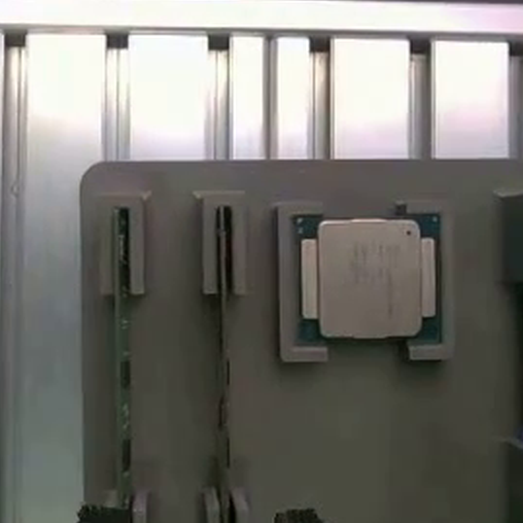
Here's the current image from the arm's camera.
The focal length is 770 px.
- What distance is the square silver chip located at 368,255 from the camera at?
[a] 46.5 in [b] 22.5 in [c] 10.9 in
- c
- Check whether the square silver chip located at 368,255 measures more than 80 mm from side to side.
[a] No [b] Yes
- a
